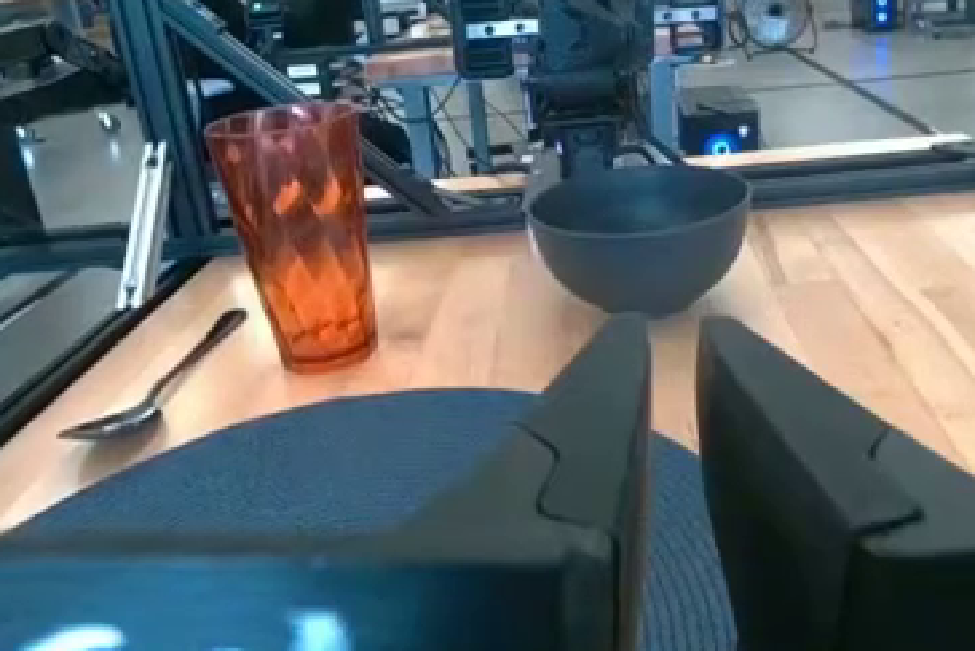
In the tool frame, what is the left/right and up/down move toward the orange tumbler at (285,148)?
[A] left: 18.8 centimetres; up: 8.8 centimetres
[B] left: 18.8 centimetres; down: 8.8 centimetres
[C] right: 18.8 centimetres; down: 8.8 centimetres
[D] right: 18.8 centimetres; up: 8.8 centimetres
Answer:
[B]
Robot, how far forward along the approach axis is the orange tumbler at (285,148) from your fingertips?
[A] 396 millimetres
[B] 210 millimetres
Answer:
[A]
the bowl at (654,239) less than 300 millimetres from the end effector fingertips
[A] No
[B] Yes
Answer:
[A]
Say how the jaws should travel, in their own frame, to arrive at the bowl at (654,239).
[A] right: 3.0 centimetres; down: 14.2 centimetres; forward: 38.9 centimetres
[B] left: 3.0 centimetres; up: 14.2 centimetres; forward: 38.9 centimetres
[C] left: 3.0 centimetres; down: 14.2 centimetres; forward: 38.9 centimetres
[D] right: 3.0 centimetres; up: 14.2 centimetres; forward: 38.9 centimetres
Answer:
[A]
